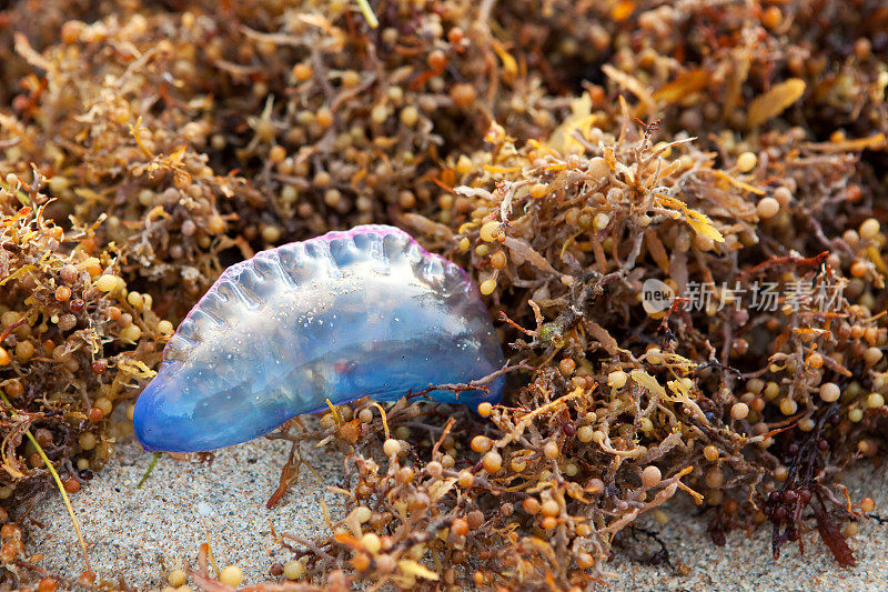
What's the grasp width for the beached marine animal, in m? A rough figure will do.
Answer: 0.04
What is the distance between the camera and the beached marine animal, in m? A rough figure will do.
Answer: 0.27
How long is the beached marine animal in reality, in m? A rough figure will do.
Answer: 0.08
